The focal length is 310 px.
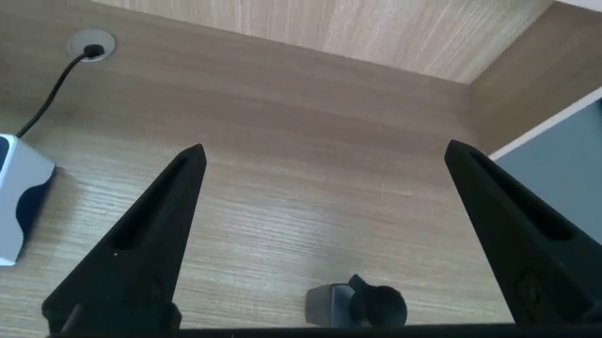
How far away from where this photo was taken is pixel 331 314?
0.751 feet

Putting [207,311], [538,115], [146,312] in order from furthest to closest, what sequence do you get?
[538,115], [207,311], [146,312]

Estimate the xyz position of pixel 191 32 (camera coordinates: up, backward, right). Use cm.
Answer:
(20.1, -45.5, -16.2)

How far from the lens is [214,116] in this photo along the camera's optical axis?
400 millimetres

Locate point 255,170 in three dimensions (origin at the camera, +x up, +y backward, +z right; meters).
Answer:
(-0.005, -0.378, -0.055)

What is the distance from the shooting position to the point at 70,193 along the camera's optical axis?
12.80 inches

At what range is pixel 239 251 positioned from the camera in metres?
0.334

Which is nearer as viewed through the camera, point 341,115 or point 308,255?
point 308,255

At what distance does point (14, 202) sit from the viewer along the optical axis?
0.278m

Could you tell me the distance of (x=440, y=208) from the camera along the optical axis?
40.6 cm

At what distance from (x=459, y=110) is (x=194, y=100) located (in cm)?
40.8

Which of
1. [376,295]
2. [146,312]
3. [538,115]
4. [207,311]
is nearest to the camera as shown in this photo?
[146,312]

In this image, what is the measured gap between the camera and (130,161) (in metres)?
0.353

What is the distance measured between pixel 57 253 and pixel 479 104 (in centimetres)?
58.7

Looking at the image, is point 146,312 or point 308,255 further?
point 308,255

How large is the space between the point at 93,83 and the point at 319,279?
0.370 m

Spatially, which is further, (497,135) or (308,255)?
(497,135)

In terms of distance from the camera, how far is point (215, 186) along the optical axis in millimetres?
360

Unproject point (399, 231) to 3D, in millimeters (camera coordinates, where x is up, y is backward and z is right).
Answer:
(-81, -380, 124)

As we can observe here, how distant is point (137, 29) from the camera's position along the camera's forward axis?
438 millimetres

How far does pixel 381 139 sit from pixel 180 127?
272mm

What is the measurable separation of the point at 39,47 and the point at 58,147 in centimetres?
15.9

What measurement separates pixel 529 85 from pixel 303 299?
395 millimetres
